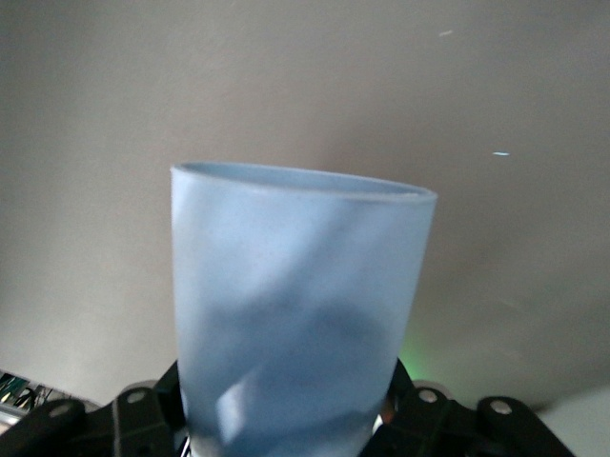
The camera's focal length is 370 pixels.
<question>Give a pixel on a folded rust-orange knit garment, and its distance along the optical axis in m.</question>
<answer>No folded rust-orange knit garment in view, so I can't say.</answer>
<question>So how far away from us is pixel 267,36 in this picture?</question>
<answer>Estimated at 0.36 m.</answer>
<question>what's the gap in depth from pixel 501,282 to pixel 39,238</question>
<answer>Estimated 0.08 m.</answer>
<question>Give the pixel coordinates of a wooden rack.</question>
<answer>I'd need a view that shows the wooden rack, and this one doesn't.</answer>
